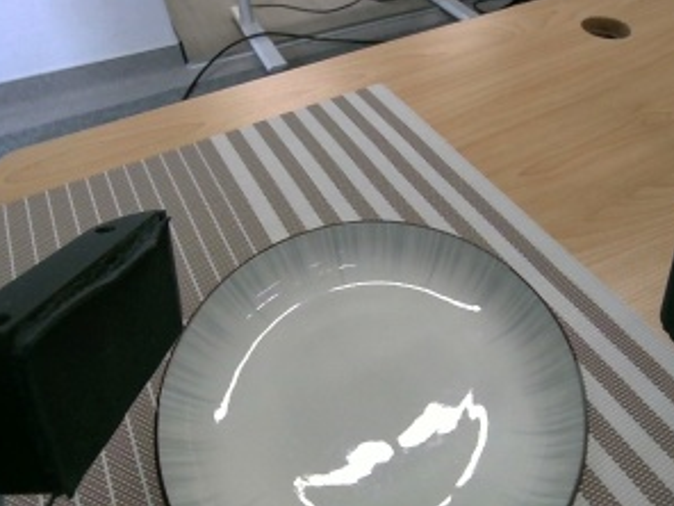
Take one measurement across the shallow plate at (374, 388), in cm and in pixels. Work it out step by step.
Physical span ≈ 17.6 cm
Opposite edges: (171, 364), (574, 364)
Span in pixels = 574 − 171 = 403 px
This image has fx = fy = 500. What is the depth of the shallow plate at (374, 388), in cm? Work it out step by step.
Depth = focal length × physical span / span in pixels = 500 × 17.6 / 403 = 21.8 cm
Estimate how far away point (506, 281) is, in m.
0.25
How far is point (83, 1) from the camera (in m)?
1.37
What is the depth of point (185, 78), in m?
1.58
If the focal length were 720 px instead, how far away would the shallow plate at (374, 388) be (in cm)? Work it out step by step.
Depth = focal length × physical span / span in pixels = 720 × 17.6 / 403 = 31.4 cm
